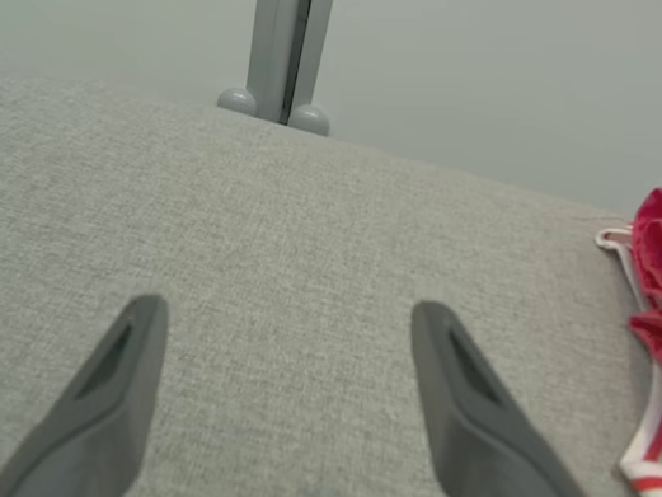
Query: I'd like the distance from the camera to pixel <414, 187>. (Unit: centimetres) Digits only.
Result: 28.0
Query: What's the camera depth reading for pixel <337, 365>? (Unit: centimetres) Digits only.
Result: 17.2
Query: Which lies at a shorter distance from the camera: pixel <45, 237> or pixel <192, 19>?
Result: pixel <45, 237>
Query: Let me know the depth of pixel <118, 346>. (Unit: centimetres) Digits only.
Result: 9.0
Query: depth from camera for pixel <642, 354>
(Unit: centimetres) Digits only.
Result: 21.0
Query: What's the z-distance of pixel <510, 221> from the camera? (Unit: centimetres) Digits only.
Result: 26.8
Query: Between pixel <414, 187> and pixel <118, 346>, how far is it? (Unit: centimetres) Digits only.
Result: 20.6
